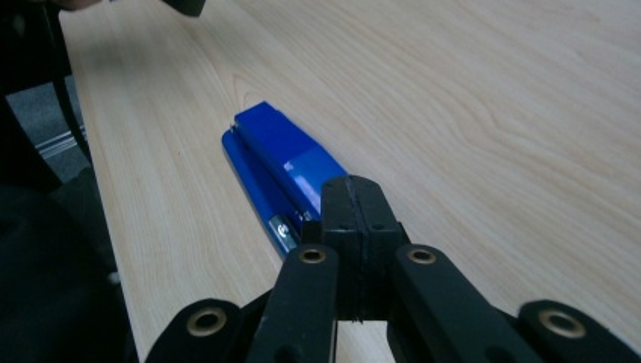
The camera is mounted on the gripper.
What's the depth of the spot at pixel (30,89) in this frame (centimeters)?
It's about 147.2 centimeters away.
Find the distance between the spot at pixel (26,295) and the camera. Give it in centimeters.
18.9 centimeters from the camera.
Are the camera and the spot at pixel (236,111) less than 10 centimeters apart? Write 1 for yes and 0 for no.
0
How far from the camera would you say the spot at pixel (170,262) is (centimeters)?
Maybe 18.8 centimeters.
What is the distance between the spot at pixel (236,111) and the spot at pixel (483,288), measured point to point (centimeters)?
Around 20.6 centimeters, point to point.
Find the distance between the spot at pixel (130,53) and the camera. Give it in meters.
That's 0.327 meters.
